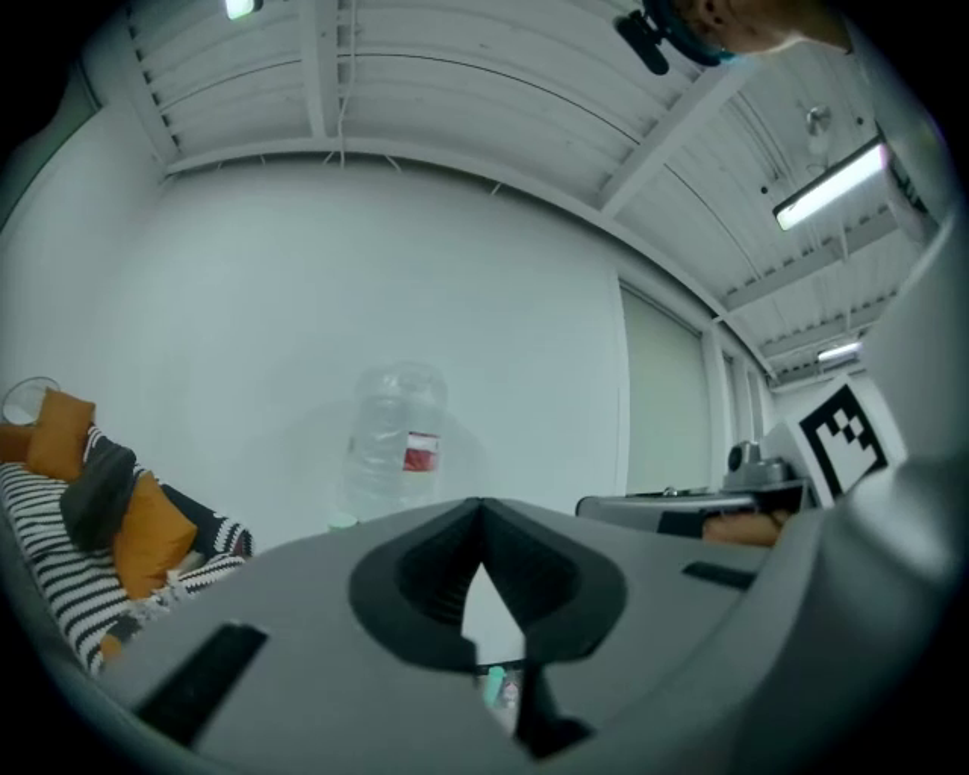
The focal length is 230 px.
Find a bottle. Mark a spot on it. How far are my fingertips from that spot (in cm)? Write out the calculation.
Where the fingertips would meet: at (498, 492), depth ≈ 11.0 cm
Bottle: at (391, 460), depth ≈ 51.6 cm
Forward = object depth - fingertip depth = 51.6 - 11.0 = 40.6 cm
Right of the fingertips ≈ -22.9 cm
Down from the fingertips ≈ 12.3 cm
Distance = sqrt(forward^2 + right^2 + down^2) = sqrt(40.6^2 + (-22.9)^2 + 12.3^2) = 48.2 cm
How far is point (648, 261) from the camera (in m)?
1.667
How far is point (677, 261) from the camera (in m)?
1.513
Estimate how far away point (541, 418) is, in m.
0.980
